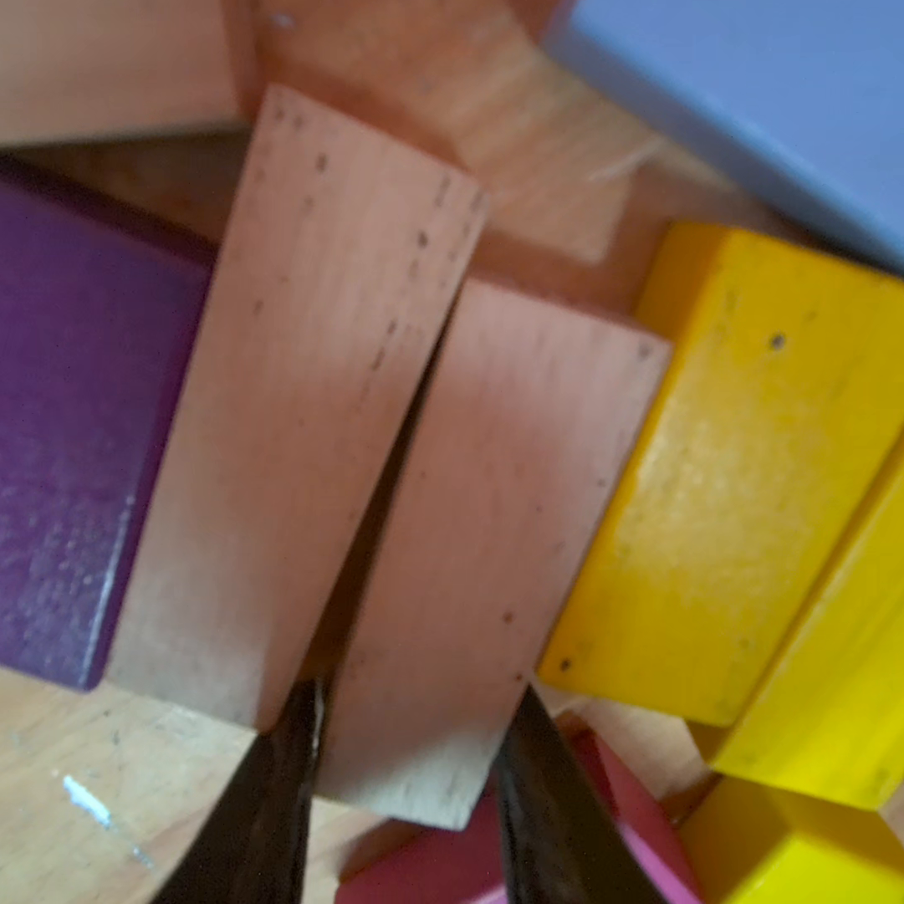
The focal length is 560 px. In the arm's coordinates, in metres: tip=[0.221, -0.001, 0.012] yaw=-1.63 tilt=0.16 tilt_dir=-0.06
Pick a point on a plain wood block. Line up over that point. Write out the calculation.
Plain wood block: pixel (489, 525)
Where the gripper would land: (413, 711)
Gap right in the picture ≈ 0.008 m
Gap up in the picture ≈ 0.043 m
Picture right, in the arm's axes = (cos(yaw), sin(yaw)) = (cos(-1.63), sin(-1.63)) = (-0.059, -0.998)
Picture up, in the arm's axes = (-sin(yaw), cos(yaw)) = (0.998, -0.059)
Move = gap right × picture right + gap up × picture up = 0.008 × (-0.059, -0.998) + 0.043 × (0.998, -0.059) = (0.042, -0.011) m
Goal = tip + move = (0.221, -0.001) + (0.042, -0.011) = (0.263, -0.012) m
Distance to move = √(0.042² + (-0.011)²) = 0.043 m
Already lined up (within 0.02 m)? 0.043 ≥ 0.02, so no
